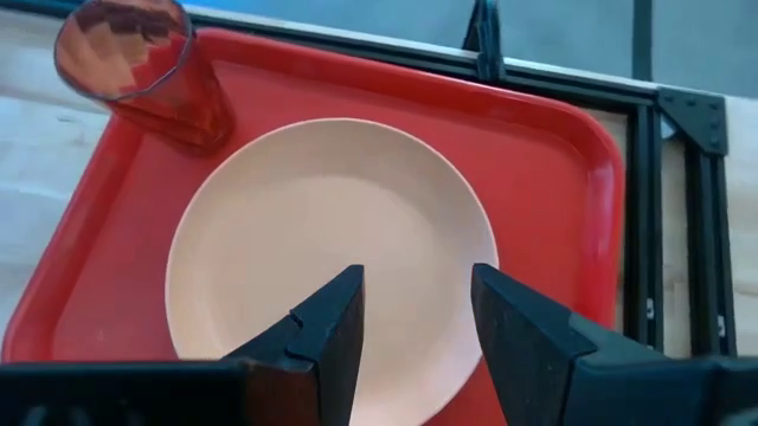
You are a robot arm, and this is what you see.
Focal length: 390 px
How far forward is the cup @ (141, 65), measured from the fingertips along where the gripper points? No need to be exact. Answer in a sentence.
The axial distance from the jaws to the cup @ (141, 65) is 22 centimeters.
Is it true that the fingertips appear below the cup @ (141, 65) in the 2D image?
Yes.
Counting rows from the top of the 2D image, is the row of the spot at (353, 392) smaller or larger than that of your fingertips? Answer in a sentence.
The row number is larger for the spot at (353, 392).
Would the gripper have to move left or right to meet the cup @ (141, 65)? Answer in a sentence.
Measured against the claw, the cup @ (141, 65) lies left.
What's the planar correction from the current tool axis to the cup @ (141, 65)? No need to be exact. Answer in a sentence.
The sideways and vertical offset from the gripper's axis to the cup @ (141, 65) is 20 centimeters to the left and 6 centimeters up.
